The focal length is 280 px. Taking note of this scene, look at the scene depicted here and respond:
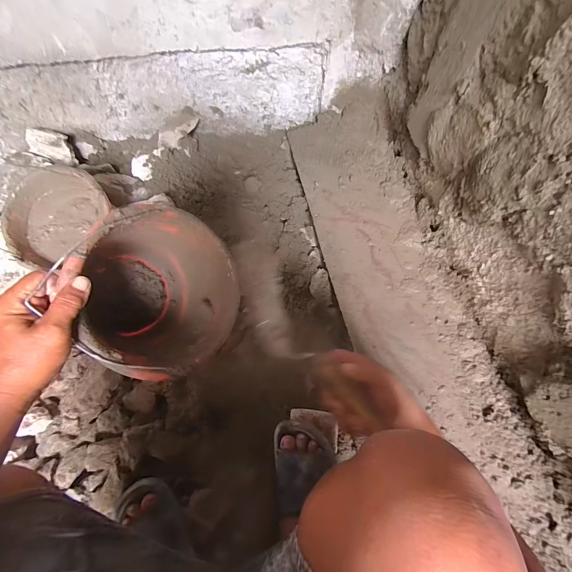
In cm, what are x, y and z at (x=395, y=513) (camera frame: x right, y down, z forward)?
(6.7, 13.9, 17.1)

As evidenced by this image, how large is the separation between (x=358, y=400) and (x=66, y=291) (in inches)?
14.68

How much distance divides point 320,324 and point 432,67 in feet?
2.100

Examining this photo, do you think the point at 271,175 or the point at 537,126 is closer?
the point at 537,126

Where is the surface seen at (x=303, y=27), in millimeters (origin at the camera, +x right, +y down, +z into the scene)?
(41, -609, 662)

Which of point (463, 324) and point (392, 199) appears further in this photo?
point (392, 199)

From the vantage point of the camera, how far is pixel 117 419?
2.065 ft

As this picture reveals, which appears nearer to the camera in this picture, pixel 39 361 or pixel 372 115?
pixel 39 361

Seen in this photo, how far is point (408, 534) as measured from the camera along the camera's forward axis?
163mm

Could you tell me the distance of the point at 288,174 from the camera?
87.1 cm

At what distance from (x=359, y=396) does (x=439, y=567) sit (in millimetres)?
223

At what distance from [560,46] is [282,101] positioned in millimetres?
655

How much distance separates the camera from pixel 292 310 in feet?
2.407

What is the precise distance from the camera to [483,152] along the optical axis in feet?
1.783

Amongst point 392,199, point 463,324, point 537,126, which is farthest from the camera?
point 392,199

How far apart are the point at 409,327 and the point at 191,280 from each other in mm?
502

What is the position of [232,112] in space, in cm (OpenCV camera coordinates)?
(-16.6, -54.0, 87.5)

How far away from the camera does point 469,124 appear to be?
0.563 meters

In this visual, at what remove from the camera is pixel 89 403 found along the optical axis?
24.94 inches

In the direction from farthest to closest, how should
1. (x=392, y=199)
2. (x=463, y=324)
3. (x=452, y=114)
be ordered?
1. (x=392, y=199)
2. (x=463, y=324)
3. (x=452, y=114)

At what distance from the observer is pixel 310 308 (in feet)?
2.365

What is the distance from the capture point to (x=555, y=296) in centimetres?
47.9

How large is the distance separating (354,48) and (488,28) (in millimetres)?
348
